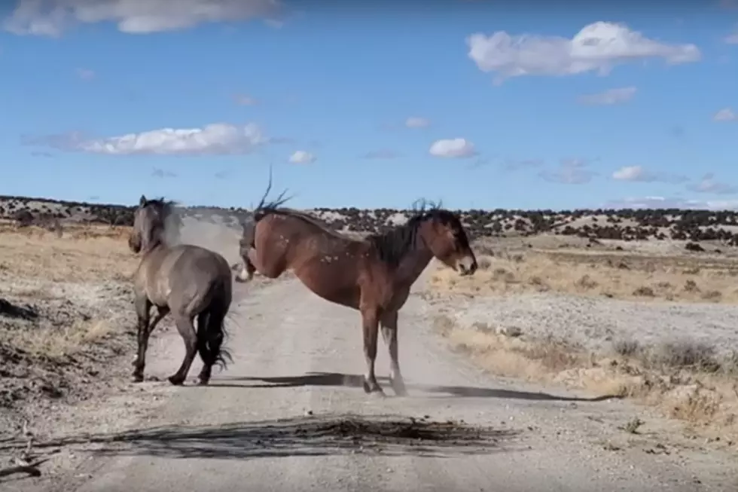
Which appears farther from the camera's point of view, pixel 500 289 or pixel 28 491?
pixel 500 289

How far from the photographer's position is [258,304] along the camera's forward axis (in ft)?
89.4

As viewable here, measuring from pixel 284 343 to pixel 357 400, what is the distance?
6.51 metres

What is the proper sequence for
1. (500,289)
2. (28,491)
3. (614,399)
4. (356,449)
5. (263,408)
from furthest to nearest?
1. (500,289)
2. (614,399)
3. (263,408)
4. (356,449)
5. (28,491)

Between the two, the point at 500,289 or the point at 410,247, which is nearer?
the point at 410,247

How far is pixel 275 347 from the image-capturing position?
58.6ft

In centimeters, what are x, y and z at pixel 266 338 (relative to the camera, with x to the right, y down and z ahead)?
(-183, 166, 1934)

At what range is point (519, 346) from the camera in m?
19.9

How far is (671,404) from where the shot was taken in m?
12.5

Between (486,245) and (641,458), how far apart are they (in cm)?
6951

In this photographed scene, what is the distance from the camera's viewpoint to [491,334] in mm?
21734

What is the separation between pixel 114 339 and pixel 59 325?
5.01ft

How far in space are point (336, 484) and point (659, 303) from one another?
3016 cm

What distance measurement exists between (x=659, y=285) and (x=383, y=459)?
38.9 metres

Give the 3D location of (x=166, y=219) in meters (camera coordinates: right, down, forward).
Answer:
(-2.75, -0.36, 14.60)

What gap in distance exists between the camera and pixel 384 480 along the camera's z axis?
8.30m

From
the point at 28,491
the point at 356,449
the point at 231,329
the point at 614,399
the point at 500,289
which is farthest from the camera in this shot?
the point at 500,289

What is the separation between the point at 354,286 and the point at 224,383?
2100mm

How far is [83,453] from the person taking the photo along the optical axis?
29.2 ft

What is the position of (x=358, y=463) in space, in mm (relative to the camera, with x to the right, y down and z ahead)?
(-83, 1782, 8828)

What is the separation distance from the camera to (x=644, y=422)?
11602 mm

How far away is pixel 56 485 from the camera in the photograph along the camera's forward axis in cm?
788

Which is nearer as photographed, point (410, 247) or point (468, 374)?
point (410, 247)
